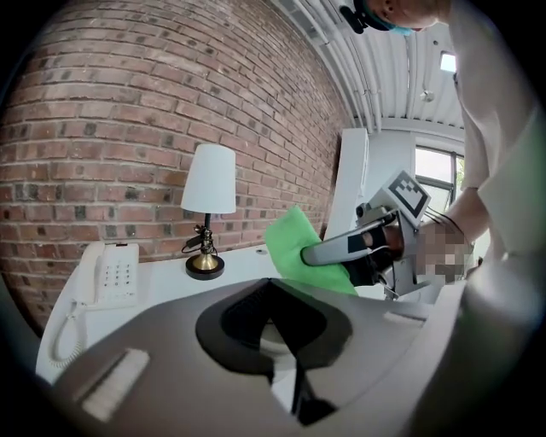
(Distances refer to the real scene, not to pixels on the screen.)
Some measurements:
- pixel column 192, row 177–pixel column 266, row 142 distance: 45.0 centimetres
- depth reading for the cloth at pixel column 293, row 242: 16.8 centimetres
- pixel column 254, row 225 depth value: 67.0 centimetres
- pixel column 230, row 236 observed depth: 57.7 centimetres
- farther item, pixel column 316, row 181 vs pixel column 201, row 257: Pixel column 316, row 181
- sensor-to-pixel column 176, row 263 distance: 38.3 centimetres
